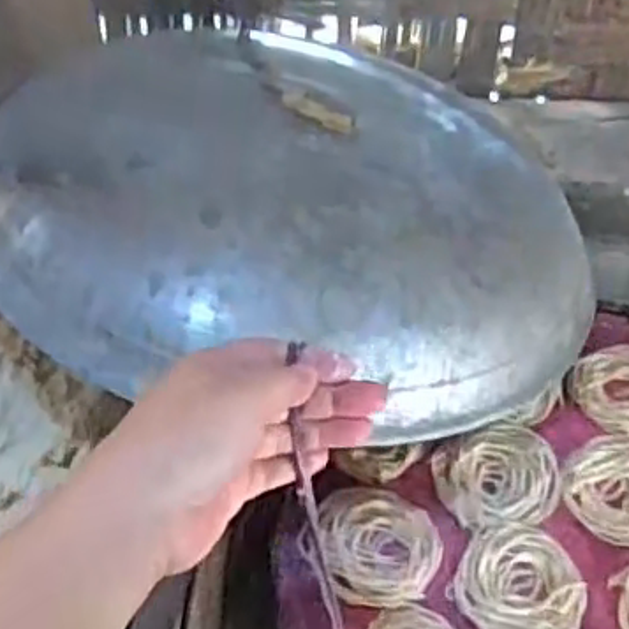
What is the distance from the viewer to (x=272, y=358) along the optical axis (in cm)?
41.4

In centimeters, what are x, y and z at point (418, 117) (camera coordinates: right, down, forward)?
(7.6, -14.4, 72.2)

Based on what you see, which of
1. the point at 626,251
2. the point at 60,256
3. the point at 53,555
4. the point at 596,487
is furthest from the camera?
the point at 626,251

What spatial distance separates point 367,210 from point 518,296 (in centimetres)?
10.9

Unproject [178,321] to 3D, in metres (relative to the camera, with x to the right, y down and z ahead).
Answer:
(-0.075, 0.004, 0.547)

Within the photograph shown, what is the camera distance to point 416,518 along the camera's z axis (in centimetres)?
62.7

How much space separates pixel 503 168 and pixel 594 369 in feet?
0.509

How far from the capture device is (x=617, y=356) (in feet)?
2.274

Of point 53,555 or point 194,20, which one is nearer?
point 53,555

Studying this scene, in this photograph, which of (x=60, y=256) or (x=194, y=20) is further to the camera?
(x=194, y=20)

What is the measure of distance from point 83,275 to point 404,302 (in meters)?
0.185

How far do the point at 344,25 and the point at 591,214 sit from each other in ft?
0.889

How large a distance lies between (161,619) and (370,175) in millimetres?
309

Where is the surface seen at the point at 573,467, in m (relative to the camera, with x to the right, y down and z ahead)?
(0.165, 0.098, 0.638)

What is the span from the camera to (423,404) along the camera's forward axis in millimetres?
569

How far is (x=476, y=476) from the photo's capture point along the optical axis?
647mm

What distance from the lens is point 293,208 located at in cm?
59.3

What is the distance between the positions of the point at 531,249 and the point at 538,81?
323mm

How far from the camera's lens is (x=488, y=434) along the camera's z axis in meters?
0.662

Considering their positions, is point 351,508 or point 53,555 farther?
point 351,508

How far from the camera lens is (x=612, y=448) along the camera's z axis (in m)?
0.645

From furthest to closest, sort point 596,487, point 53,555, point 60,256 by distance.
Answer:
point 596,487 > point 60,256 > point 53,555

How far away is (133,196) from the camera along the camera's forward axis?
59.1 cm
